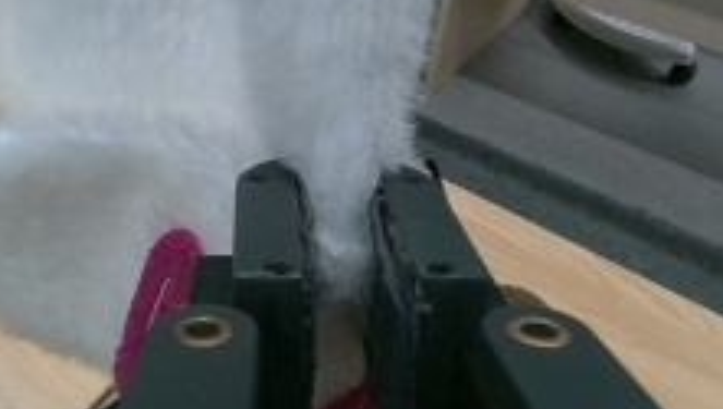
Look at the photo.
Q1. the depth at pixel (x=574, y=60) in m? Reply in plain English.
A1. The distance from the camera to pixel (x=574, y=60) is 1.87 meters.

Q2. the depth at pixel (x=436, y=263) in m? Reply in plain English.
A2. The distance from the camera to pixel (x=436, y=263) is 0.08 meters.

Q3. the depth at pixel (x=462, y=109) in m? Reply in plain English.
A3. The distance from the camera to pixel (x=462, y=109) is 1.66 meters.

Q4. the depth at pixel (x=423, y=220) in m? Reply in plain English.
A4. The distance from the camera to pixel (x=423, y=220) is 0.09 meters.

Q5. the depth at pixel (x=554, y=129) in m? Reply in plain English.
A5. The distance from the camera to pixel (x=554, y=129) is 1.63 meters.

Q6. the depth at pixel (x=135, y=80) in m? Reply in plain English.
A6. The distance from the camera to pixel (x=135, y=80) is 0.14 meters.

Q7. Depth reading at pixel (x=649, y=8) in m? Reply in plain English.
A7. Looking through the camera, pixel (x=649, y=8) is about 1.35 meters away.

